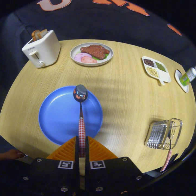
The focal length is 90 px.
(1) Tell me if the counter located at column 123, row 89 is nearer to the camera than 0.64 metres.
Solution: yes
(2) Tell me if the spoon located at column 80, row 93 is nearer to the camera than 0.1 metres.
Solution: no
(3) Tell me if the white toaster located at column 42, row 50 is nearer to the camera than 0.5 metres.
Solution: yes
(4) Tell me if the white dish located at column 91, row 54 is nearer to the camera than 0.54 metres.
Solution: yes
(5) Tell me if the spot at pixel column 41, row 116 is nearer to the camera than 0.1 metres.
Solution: no
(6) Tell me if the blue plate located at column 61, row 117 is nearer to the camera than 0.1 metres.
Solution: no
